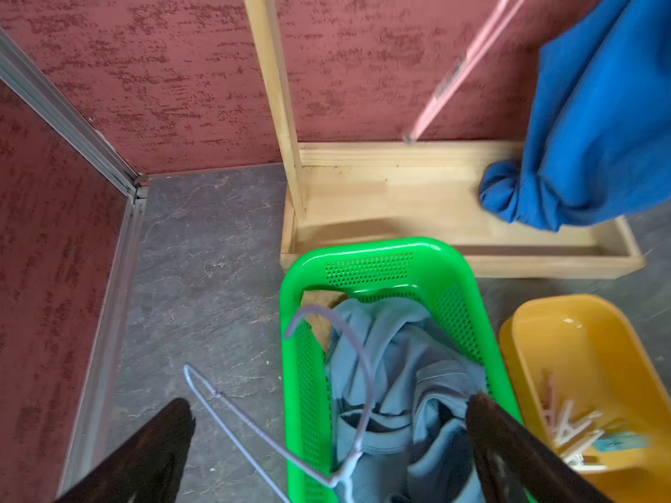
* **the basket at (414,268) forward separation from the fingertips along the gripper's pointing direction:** 325 mm
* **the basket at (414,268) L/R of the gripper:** right
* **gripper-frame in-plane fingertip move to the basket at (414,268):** right: 135 mm and down: 139 mm
